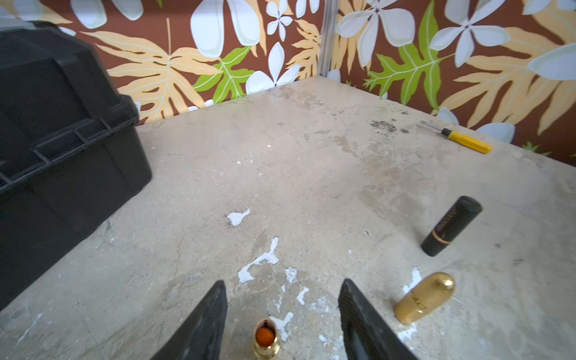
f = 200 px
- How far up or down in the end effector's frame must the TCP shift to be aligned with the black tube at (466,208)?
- 2.3 cm down
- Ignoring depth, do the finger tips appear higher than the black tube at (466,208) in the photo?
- no
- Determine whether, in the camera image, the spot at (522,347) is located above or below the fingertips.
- below
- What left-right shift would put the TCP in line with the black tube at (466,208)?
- 17.2 cm right
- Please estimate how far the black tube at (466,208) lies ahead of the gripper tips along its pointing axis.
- 9.6 cm
